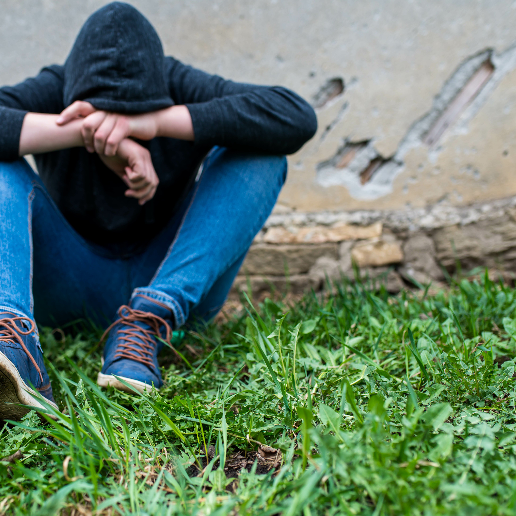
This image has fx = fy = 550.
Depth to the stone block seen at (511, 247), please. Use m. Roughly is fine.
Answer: 1.81
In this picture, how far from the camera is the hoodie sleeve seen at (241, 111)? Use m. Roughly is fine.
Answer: 1.19
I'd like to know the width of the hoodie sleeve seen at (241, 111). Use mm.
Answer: 146
